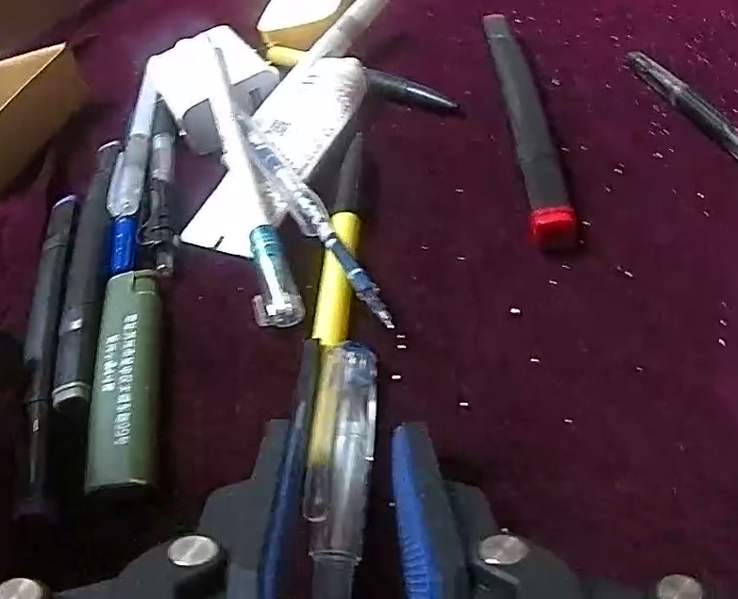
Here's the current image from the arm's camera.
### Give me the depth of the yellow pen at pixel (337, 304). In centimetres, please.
It's 16.2 centimetres away.

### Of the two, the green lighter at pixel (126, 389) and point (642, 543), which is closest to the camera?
Point (642, 543), I think.

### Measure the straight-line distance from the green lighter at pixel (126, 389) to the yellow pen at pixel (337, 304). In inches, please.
Looks like 2.5 inches.

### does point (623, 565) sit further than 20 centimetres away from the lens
no

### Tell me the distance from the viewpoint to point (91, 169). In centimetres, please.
25.9 centimetres, roughly.

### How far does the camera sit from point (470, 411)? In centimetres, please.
I'd estimate 13.8 centimetres.

